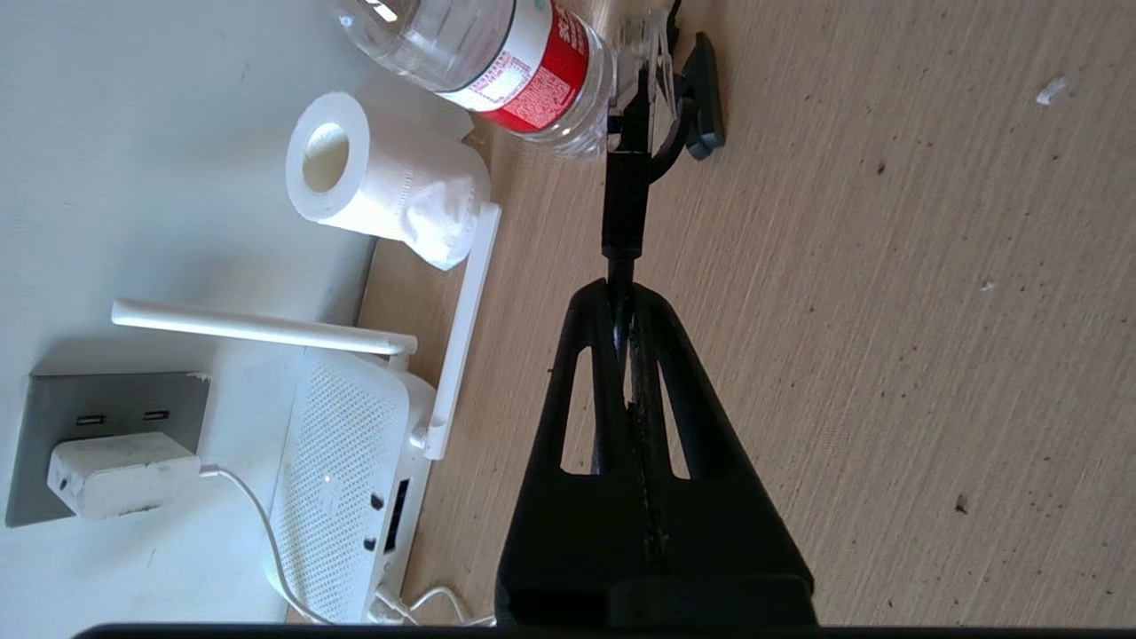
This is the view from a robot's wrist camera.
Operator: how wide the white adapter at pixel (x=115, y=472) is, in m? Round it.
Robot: 0.05 metres
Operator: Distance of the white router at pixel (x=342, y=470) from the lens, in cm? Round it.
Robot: 43 centimetres
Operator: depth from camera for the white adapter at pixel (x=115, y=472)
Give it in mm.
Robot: 327 millimetres
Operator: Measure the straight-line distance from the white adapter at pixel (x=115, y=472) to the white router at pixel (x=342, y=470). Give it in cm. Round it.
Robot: 14 centimetres
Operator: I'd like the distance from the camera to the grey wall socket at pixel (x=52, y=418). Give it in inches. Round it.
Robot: 13 inches
